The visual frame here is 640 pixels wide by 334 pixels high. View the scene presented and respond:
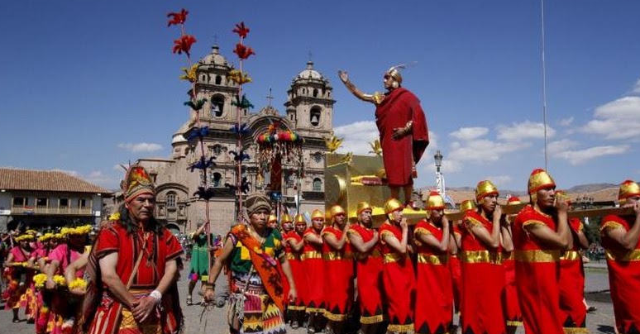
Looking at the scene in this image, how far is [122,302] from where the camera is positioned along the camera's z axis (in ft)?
13.0

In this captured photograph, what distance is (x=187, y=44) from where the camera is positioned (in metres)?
7.56

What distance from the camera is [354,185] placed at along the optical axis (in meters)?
9.03

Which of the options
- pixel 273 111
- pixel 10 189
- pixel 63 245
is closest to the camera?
pixel 63 245

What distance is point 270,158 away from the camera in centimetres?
1397

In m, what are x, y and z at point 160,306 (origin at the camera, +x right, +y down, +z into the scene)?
(-1.28, 1.12, 4.18)

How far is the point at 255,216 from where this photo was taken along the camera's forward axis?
18.0 ft

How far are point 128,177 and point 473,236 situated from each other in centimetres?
358

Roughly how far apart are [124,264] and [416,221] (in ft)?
12.9

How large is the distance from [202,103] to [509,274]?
4.91m

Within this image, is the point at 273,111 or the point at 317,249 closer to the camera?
the point at 317,249

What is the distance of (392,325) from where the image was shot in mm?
6730

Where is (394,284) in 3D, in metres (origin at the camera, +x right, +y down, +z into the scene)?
(0.98, 1.56, 6.80)

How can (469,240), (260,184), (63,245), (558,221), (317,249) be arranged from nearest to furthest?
(558,221)
(469,240)
(63,245)
(317,249)
(260,184)

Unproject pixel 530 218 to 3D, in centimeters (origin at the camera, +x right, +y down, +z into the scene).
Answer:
(198, 49, 484)

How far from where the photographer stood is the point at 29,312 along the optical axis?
1146 cm

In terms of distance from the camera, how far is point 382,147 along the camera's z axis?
8284 millimetres

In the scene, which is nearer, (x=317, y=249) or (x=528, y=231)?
(x=528, y=231)

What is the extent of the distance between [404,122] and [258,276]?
3708 mm

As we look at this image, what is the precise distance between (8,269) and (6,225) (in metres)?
41.0

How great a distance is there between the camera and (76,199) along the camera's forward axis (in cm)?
5187

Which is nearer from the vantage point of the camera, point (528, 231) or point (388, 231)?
point (528, 231)

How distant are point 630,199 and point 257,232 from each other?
12.6ft
